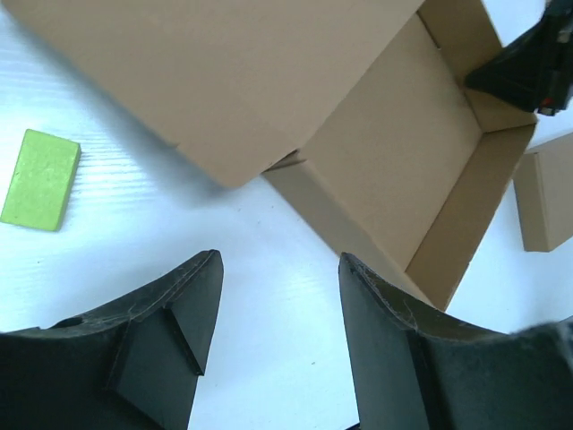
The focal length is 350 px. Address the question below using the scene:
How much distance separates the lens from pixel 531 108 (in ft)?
1.132

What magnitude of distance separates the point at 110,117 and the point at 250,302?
0.160 meters

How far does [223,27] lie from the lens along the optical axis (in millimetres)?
196

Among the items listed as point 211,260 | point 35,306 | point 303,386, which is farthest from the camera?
point 303,386

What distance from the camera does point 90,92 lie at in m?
0.214

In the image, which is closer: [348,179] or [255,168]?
[255,168]

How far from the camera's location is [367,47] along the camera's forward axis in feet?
0.823

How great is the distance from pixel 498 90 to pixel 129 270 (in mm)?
385

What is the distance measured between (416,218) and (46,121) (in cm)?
31.9

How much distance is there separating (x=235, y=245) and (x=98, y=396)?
20.0 cm

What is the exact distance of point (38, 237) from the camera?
201 millimetres

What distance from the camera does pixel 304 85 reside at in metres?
0.223

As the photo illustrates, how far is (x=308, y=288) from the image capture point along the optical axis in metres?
0.294

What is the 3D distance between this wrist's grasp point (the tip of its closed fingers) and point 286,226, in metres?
0.134

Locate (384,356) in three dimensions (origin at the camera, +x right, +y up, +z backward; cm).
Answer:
(2.1, -3.0, -7.7)

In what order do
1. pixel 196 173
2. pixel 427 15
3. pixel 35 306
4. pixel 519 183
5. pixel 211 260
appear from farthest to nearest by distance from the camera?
pixel 519 183, pixel 427 15, pixel 196 173, pixel 35 306, pixel 211 260

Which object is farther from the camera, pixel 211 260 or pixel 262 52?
pixel 262 52

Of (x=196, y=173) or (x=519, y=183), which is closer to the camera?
(x=196, y=173)

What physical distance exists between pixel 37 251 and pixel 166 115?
0.110m

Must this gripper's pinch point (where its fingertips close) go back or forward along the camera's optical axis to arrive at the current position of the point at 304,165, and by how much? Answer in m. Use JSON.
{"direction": "forward", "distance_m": 0.069}

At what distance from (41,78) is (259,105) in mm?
127

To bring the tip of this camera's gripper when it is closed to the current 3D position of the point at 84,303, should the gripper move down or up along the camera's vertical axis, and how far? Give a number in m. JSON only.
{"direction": "down", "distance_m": 0.036}

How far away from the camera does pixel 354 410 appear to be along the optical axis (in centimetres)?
32.0

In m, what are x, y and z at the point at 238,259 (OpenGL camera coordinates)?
(-0.039, -0.031, -0.263)

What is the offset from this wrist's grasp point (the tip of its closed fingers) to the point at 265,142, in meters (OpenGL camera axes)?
(-0.010, 0.061, -0.060)

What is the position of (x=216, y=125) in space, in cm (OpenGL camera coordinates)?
(-4.2, 5.2, -19.7)

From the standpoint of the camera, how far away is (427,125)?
1.216 feet
